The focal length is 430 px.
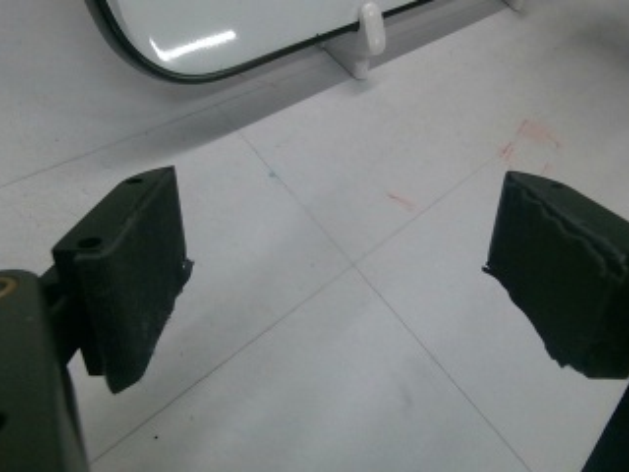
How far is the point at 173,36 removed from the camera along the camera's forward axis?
0.15m

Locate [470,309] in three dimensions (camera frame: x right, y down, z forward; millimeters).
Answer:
(63, 30, 173)

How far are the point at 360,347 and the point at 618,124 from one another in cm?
24.5

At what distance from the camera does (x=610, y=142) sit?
0.861ft

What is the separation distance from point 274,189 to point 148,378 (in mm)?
85

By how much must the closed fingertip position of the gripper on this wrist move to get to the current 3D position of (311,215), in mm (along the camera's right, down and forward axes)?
(-5, -4, 67)

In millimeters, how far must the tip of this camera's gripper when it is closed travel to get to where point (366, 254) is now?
68

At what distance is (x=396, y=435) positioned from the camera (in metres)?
0.14

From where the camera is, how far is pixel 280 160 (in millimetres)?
184

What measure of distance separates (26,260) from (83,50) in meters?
0.10

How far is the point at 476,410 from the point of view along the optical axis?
153 millimetres

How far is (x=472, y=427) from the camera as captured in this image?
149 millimetres

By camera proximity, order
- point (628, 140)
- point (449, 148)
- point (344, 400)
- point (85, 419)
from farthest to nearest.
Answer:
point (628, 140)
point (449, 148)
point (344, 400)
point (85, 419)

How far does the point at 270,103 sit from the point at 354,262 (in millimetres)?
86

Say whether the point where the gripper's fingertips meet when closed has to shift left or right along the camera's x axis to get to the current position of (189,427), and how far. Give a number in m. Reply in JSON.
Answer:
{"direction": "left", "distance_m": 0.041}

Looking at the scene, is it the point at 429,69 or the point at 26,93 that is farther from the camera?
the point at 429,69

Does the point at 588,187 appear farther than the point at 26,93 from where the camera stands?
Yes

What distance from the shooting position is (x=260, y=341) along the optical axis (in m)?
0.14

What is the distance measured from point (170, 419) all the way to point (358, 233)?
0.10 metres

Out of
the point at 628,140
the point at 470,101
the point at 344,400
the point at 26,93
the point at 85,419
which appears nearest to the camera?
the point at 85,419

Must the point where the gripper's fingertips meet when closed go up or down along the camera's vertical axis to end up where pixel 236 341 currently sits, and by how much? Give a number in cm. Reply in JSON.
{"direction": "down", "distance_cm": 3.9}

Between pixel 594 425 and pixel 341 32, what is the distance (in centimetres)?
19.4

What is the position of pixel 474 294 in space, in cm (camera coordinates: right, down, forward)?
(6.7, 2.4, 17.8)

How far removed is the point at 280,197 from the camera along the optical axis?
17.4 centimetres

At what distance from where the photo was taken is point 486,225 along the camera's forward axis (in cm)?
19.9

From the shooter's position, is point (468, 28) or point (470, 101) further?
point (468, 28)

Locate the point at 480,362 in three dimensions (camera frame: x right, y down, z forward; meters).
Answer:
(0.064, 0.049, 0.163)
